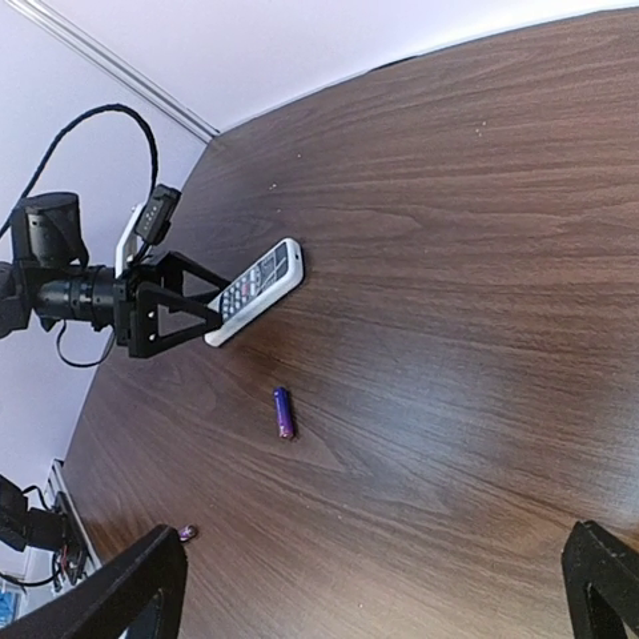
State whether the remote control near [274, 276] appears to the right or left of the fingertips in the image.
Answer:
left
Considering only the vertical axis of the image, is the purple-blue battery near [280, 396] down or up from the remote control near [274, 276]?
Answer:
down
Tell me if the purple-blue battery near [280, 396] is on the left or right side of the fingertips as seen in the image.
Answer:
left
